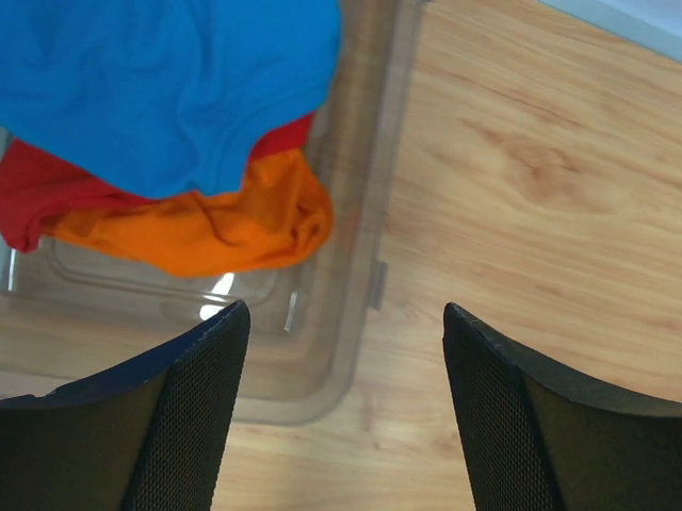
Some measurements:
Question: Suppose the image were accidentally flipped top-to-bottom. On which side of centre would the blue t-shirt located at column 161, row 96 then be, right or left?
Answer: left

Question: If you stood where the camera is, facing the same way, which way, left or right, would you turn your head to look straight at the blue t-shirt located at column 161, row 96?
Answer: left

